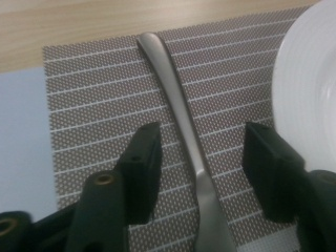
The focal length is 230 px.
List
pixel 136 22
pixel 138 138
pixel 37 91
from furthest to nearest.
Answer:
pixel 136 22
pixel 37 91
pixel 138 138

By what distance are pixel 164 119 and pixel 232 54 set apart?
7.2cm

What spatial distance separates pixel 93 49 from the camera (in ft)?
0.52

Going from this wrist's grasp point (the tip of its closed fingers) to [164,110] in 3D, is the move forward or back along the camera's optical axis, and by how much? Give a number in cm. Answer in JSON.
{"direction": "forward", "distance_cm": 3.0}

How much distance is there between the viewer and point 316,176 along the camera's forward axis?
0.215 feet

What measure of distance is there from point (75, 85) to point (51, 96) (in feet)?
0.05

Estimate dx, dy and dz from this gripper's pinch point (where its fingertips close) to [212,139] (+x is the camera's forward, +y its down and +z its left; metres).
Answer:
(0.024, 0.000, -0.011)

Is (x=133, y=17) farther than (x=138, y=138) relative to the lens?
Yes

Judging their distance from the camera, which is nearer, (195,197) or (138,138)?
(138,138)

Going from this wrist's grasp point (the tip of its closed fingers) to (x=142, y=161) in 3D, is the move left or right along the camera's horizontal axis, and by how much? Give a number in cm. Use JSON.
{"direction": "left", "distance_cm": 2.4}

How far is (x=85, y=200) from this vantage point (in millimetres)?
63

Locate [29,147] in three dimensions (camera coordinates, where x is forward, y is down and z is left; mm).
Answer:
(131, 12, 77)

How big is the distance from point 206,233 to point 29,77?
0.14 m

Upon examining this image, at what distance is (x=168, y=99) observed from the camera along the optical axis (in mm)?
143

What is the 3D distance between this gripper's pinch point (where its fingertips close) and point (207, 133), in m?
0.03

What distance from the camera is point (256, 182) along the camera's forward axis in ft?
0.28

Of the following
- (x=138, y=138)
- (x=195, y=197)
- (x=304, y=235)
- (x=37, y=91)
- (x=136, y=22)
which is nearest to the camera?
(x=304, y=235)

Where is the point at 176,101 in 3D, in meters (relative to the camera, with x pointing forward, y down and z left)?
(0.142, -0.015, -0.006)

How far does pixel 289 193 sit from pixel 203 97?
3.45 inches

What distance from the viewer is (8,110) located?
13.9 centimetres

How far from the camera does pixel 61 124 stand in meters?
0.14

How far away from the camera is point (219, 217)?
0.386ft

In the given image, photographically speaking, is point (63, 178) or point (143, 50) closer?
point (63, 178)

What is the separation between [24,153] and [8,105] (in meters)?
0.03

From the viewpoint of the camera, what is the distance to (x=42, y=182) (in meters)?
0.12

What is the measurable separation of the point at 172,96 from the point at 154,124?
0.05m

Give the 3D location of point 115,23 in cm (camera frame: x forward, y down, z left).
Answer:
(19.7, -8.7, 4.5)
